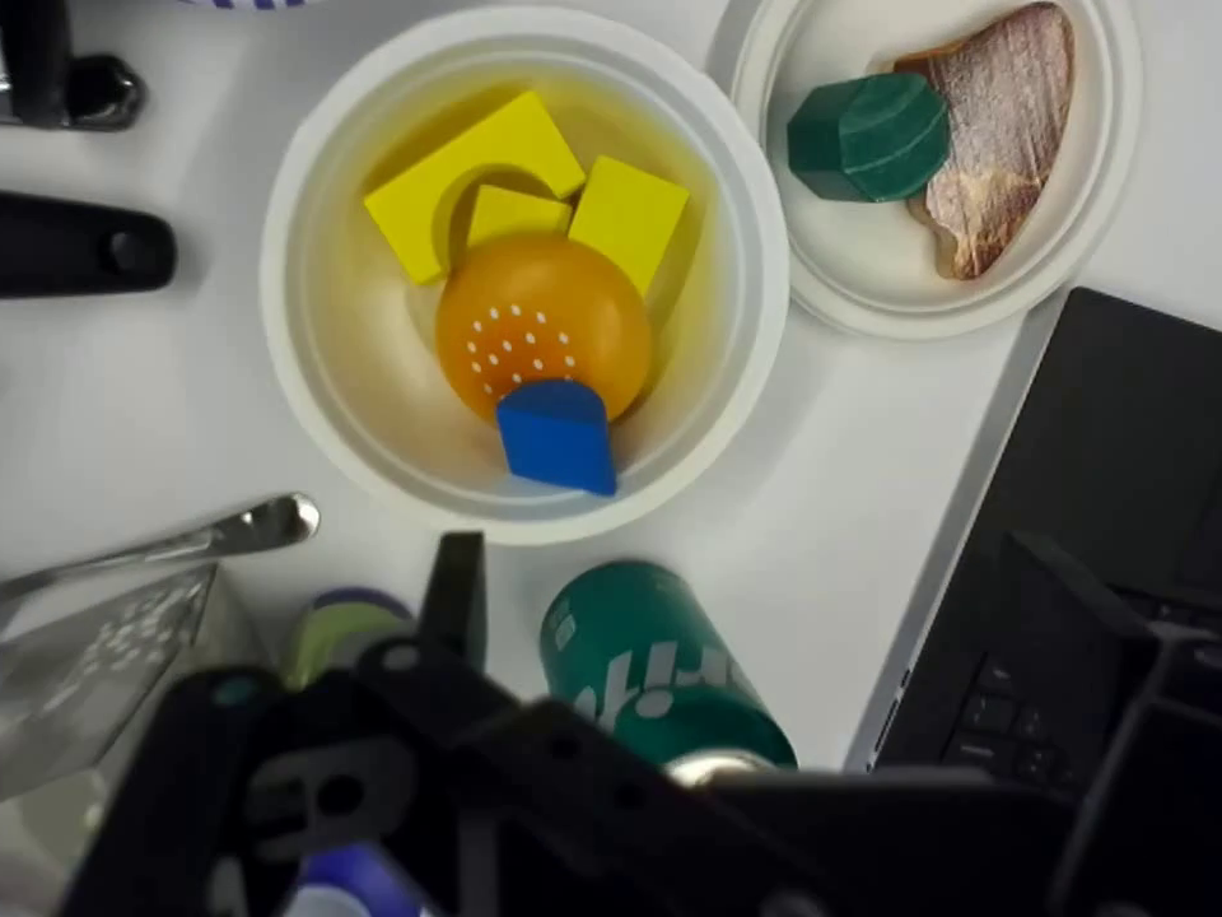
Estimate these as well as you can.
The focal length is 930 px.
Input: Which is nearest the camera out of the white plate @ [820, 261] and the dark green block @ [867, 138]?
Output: dark green block
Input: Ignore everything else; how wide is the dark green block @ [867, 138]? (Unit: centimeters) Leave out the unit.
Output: 5.1
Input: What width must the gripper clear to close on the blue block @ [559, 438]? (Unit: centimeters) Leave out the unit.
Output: 3.4
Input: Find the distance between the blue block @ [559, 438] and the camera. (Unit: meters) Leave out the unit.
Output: 0.282
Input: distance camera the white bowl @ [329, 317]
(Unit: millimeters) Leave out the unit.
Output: 276
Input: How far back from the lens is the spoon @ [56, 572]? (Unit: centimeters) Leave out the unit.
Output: 33.1
